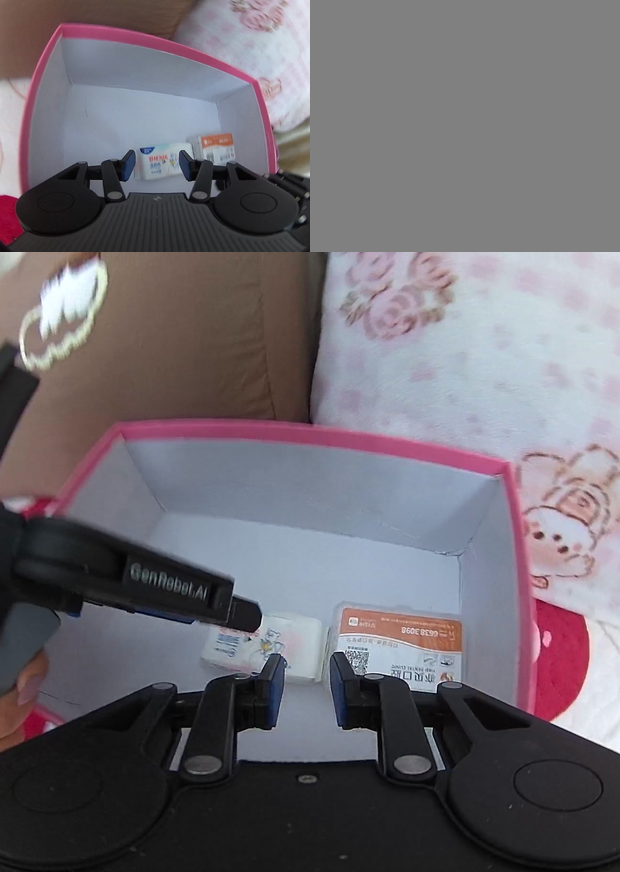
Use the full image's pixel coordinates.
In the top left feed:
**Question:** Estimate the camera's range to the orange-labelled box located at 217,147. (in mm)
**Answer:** 212 millimetres, roughly.

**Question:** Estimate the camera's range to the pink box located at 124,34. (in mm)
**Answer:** 113 millimetres, roughly.

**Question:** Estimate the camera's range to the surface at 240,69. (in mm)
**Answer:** 188 millimetres, roughly.

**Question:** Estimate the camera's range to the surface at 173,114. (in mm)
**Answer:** 235 millimetres, roughly.

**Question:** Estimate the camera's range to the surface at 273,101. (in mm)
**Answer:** 256 millimetres, roughly.

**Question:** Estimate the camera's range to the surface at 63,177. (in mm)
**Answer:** 72 millimetres, roughly.

